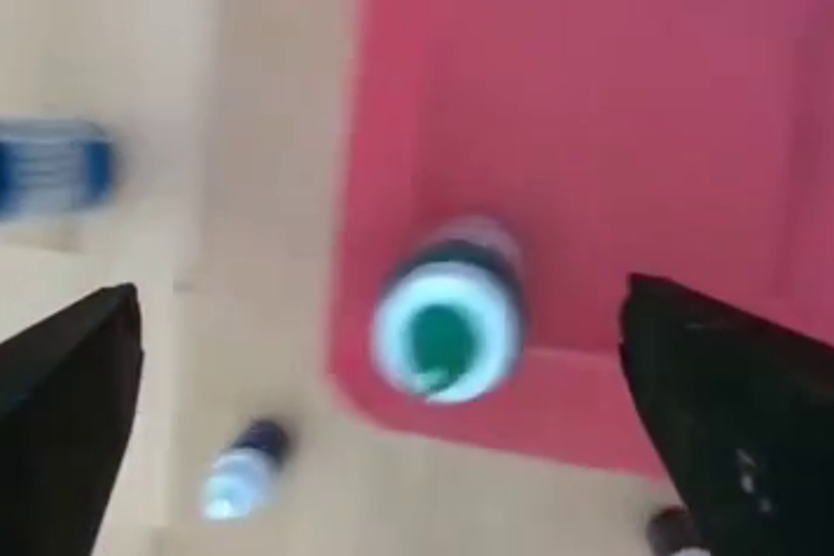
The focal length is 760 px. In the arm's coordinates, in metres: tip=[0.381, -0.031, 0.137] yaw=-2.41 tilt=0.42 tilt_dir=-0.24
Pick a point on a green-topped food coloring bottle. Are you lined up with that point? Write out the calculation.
Green-topped food coloring bottle: at (442, 330)
Where the gripper would land: (417, 251)
Gap right in the picture ≈ 0.006 m
Gap up in the picture ≈ -0.014 m
Picture right, in the arm's axes = (cos(yaw), sin(yaw)) = (cos(-2.41), sin(-2.41)) = (-0.744, -0.668)
Picture up, in the arm's axes = (-sin(yaw), cos(yaw)) = (0.668, -0.744)
Move = gap right × picture right + gap up × picture up = 0.006 × (-0.744, -0.668) + (-0.014) × (0.668, -0.744) = (-0.014, 0.006) m
Target = tip + move = (0.381, -0.031) + (-0.014, 0.006) = (0.367, -0.025) m
Distance to move = √((-0.014)² + 0.006²) = 0.015 m
Lined up (within 0.02 m)? 0.015 < 0.02, so yes
